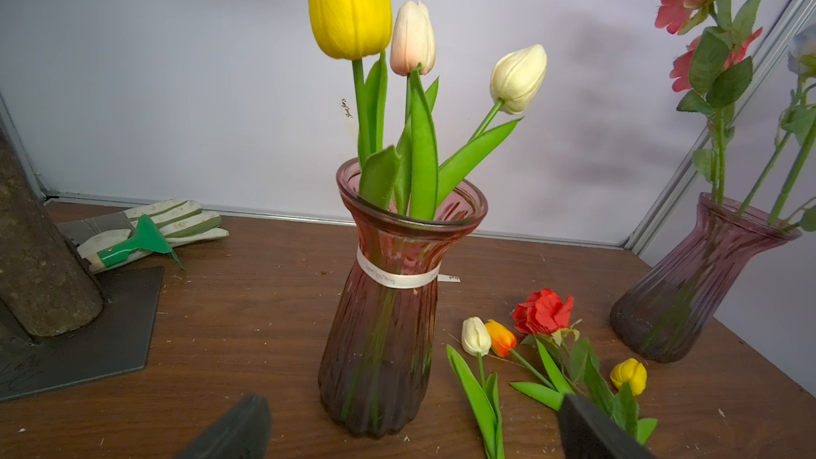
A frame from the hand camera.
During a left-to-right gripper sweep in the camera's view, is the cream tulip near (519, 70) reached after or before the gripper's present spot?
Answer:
after
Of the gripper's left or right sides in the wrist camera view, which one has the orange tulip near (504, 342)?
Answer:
right
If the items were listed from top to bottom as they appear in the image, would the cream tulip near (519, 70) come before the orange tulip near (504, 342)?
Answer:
yes
